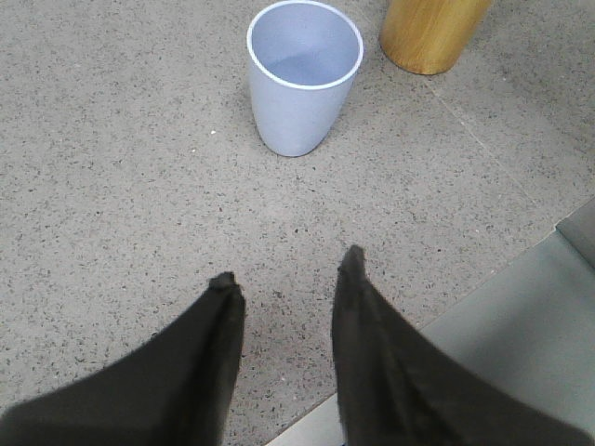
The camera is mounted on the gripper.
Which has more distance from the camera: the surface at x=62, y=193 or the surface at x=225, y=383?
Answer:
surface at x=62, y=193
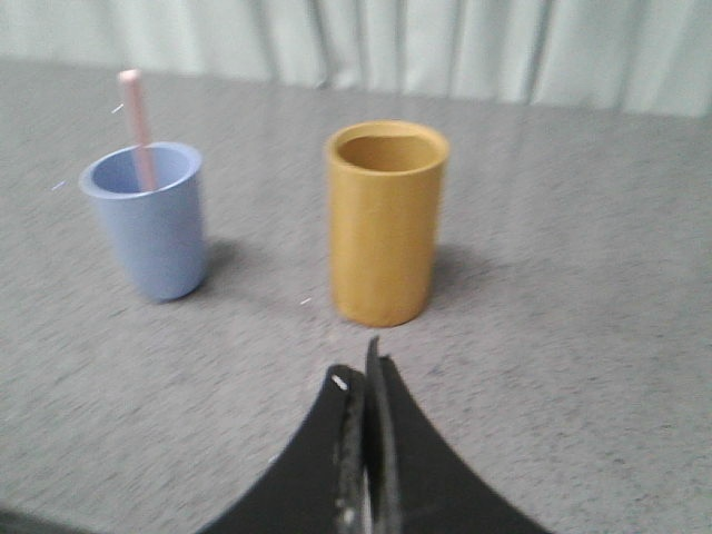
Which has more distance from the camera: the surface at x=251, y=138 or the surface at x=547, y=225?
Answer:
surface at x=251, y=138
